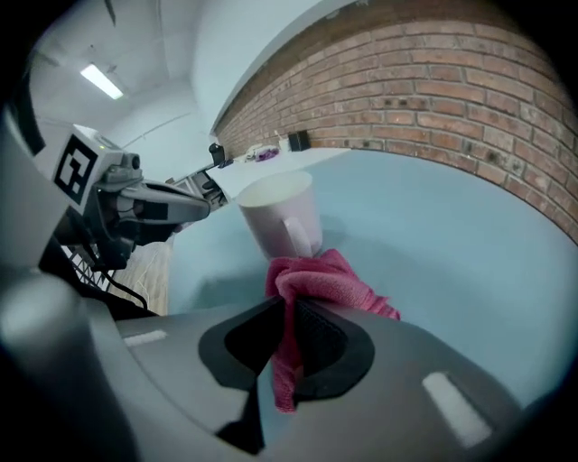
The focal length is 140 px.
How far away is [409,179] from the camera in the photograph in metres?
0.26

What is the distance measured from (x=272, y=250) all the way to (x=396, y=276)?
142 millimetres

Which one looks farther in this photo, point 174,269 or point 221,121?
point 221,121

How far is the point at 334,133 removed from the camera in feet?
1.94

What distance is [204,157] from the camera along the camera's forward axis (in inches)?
114.31

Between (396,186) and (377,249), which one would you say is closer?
(377,249)

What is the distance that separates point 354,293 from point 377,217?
15.6 centimetres

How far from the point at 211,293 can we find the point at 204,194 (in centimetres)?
380.6

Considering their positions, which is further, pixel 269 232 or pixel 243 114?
pixel 243 114

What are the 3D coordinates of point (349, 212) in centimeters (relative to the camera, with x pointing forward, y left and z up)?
(22.6, -10.0, 3.0)

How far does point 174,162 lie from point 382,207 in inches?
160.45

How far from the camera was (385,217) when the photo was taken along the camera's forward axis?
19.7cm

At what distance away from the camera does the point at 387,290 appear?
0.12m

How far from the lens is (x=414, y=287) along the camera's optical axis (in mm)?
110

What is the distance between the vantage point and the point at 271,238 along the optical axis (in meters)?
0.14

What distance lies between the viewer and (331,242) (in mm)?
186

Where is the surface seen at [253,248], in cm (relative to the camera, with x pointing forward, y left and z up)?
(20.9, 6.0, -2.9)
